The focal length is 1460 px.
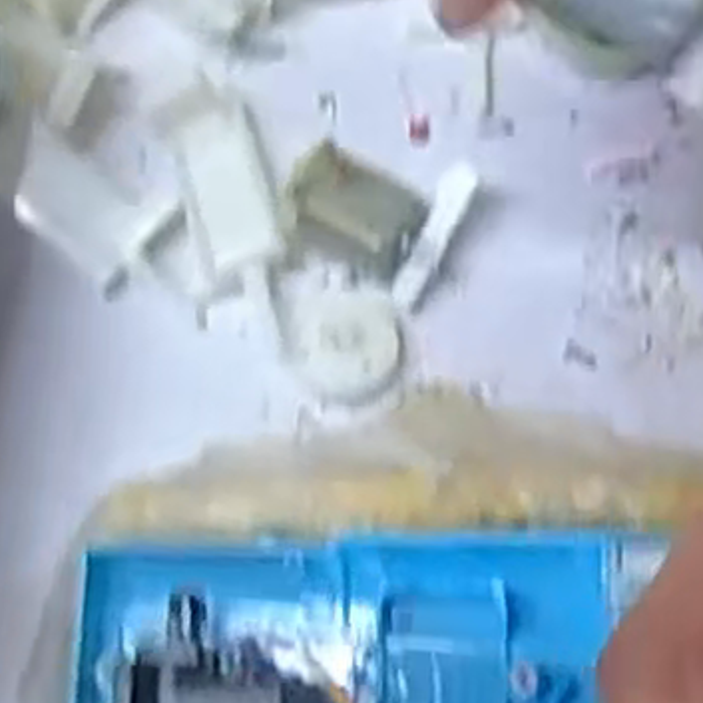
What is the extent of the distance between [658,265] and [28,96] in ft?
0.436

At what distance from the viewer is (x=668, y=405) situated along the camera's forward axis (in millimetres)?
290

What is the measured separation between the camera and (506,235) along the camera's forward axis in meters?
0.303

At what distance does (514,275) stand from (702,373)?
43 millimetres

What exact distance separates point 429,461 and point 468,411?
1.7 cm

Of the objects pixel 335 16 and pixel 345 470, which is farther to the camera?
pixel 335 16

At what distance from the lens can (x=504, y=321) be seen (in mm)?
299

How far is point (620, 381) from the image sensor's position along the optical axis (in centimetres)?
29.3

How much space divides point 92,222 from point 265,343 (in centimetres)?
4.2

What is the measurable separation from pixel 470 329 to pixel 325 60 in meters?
0.068

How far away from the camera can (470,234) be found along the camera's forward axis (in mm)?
304

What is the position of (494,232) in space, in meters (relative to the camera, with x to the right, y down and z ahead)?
(0.030, -0.025, 0.304)

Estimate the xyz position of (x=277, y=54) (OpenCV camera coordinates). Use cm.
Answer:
(-1.6, -6.4, 31.8)

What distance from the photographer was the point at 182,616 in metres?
0.242

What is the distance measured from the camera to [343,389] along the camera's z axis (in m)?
0.296

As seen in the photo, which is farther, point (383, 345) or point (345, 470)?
point (383, 345)

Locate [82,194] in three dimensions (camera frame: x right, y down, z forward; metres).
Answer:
(-0.054, -0.032, 0.300)

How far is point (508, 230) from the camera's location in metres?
0.303

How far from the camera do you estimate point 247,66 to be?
317mm

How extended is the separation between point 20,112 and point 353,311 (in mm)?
78
